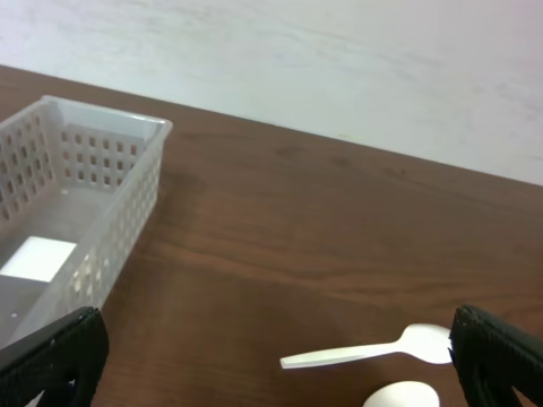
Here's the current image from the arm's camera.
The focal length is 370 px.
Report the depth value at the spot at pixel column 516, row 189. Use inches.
23.8 in
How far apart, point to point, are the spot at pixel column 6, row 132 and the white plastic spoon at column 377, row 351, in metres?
0.352 m
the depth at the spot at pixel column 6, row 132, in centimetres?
30.0 cm
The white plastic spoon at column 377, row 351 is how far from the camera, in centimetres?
29.4 cm
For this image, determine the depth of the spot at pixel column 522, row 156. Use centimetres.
61.4 cm
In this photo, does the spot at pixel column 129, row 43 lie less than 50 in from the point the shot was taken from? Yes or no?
yes
